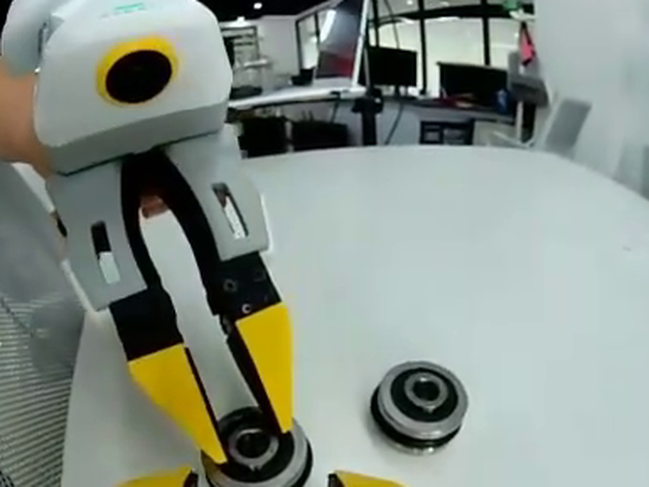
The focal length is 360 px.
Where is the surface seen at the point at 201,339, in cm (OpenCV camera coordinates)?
(-7.2, 5.6, 19.7)

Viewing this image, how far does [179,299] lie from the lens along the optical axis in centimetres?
23.1

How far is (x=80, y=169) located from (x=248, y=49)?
14.890ft

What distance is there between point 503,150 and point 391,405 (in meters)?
0.858

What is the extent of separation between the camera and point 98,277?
108 millimetres

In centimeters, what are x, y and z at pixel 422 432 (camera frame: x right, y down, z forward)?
(4.3, 7.4, 12.7)

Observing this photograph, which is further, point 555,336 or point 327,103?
point 327,103

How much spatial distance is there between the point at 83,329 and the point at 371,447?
19.8cm

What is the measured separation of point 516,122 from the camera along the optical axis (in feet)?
6.528

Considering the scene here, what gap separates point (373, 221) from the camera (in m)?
0.356

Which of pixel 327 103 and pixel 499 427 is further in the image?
pixel 327 103

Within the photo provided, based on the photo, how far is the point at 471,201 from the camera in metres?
0.435

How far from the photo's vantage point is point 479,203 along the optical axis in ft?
1.413

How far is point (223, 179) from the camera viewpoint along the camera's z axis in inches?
5.63

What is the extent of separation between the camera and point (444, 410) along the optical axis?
0.136m

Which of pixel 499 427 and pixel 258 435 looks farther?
pixel 499 427

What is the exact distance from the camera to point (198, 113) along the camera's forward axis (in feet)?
0.422

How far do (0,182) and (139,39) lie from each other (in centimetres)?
22.3

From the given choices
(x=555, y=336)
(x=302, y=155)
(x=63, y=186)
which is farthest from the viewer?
(x=302, y=155)

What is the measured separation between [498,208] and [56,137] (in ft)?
1.484

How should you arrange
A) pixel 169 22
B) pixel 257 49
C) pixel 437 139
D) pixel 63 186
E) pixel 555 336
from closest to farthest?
1. pixel 169 22
2. pixel 63 186
3. pixel 555 336
4. pixel 437 139
5. pixel 257 49

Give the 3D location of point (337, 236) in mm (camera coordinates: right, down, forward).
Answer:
(12, -6, 321)

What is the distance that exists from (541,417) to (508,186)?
45.4 cm
